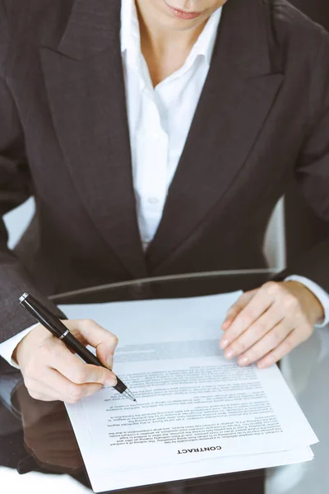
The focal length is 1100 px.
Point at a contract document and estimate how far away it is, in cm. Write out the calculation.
Position in the image: (182, 401)
Opposite edges: (61, 307), (315, 440)
Size in pixels = √((315 − 61)² + (440 − 307)²) = 287 px
Actual size ≈ 27.5 cm
Depth = focal length × actual size ÷ size in pixels = 1100 × 27.5 ÷ 287 = 105.4 cm
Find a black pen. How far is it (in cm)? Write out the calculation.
Position in the image: (67, 337)
Opposite edges: (21, 295), (136, 400)
Size in pixels = √((136 − 21)² + (400 − 295)²) = 156 px
Actual size ≈ 14.6 cm
Depth = focal length × actual size ÷ size in pixels = 1100 × 14.6 ÷ 156 = 102.9 cm
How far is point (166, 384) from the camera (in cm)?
107.8
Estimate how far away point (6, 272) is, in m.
1.150
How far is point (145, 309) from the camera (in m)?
1.210
